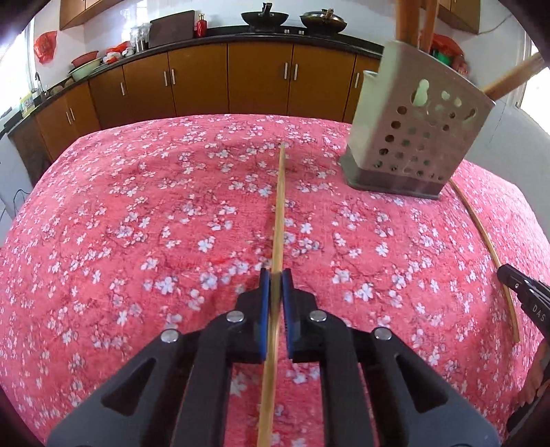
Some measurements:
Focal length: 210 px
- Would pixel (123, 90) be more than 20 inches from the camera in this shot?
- Yep
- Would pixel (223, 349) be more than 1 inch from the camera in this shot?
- Yep
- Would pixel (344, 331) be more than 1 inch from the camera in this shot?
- Yep
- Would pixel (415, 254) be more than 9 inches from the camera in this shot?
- Nope
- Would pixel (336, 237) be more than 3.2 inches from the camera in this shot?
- Yep
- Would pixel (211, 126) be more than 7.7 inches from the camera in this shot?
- Yep
